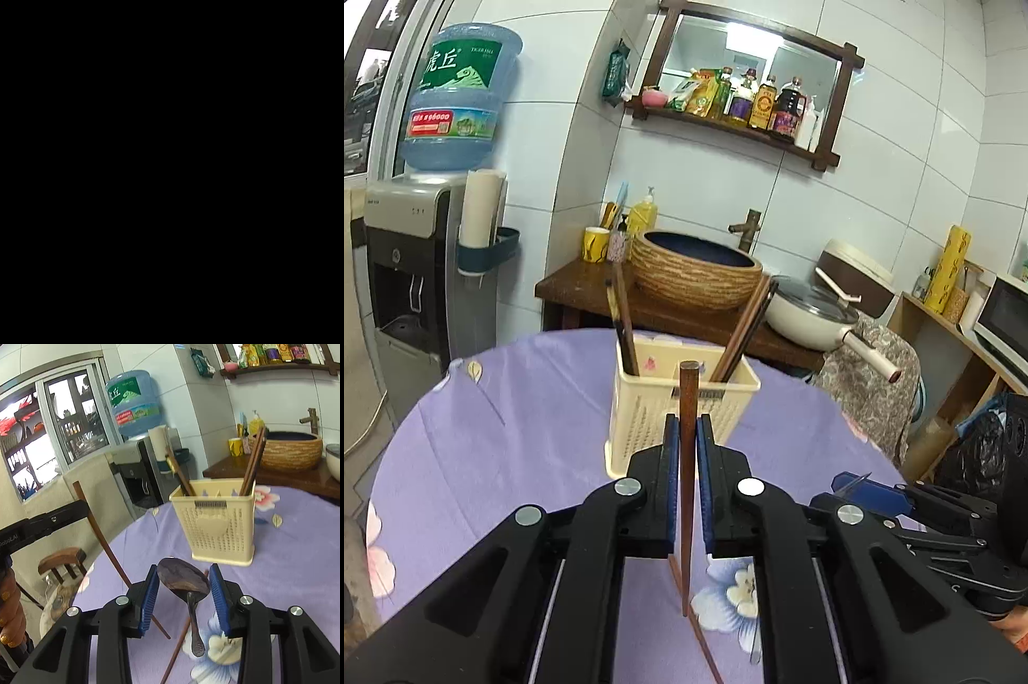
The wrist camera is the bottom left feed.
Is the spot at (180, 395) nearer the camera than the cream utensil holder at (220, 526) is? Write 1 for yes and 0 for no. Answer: 0
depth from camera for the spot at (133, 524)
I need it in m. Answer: 0.57
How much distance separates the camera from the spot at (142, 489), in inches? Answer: 42
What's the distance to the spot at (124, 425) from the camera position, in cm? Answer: 81
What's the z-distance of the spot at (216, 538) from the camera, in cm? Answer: 30
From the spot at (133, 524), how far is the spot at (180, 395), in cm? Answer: 70
